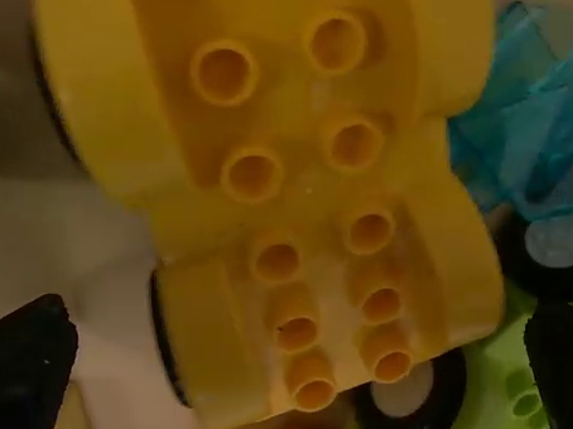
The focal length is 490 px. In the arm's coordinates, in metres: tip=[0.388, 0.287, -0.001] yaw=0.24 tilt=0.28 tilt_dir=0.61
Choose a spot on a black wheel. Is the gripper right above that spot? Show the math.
Black wheel: pixel (415, 409)
Spot straight below the gripper: (298, 324)
Error right in the picture ≈ 0.025 m
Error up in the picture ≈ -0.027 m
Picture right, in the arm's axes = (cos(yaw), sin(yaw)) = (cos(0.24), sin(0.24)) = (0.971, 0.238)
Picture up, in the arm's axes = (-sin(yaw), cos(yaw)) = (-0.238, 0.971)
Move = error right * picture right + error up * picture up = 0.025 * (0.971, 0.238) + (-0.027) * (-0.238, 0.971) = (0.031, -0.020) m
Goal = tip + move = (0.388, 0.287) + (0.031, -0.020) = (0.419, 0.267) m
Length of the move = sqrt(0.031^2 + (-0.020)^2) = 0.037 m
Lined up (within 0.02 m)? 0.037 >= 0.02, so no
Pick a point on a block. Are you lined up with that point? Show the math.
Block: pixel (264, 37)
Spot straight below the gripper: (298, 324)
Error right in the picture ≈ -0.006 m
Error up in the picture ≈ 0.055 m
Picture right, in the arm's axes = (cos(yaw), sin(yaw)) = (cos(0.24), sin(0.24)) = (0.971, 0.238)
Picture up, in the arm's axes = (-sin(yaw), cos(yaw)) = (-0.238, 0.971)
Move = error right * picture right + error up * picture up = -0.006 * (0.971, 0.238) + 0.055 * (-0.238, 0.971) = (-0.019, 0.052) m
Goal = tip + move = (0.388, 0.287) + (-0.019, 0.052) = (0.369, 0.339) m
Length of the move = sqrt((-0.019)^2 + 0.052^2) = 0.055 m
Lined up (within 0.02 m)? 0.055 >= 0.02, so no
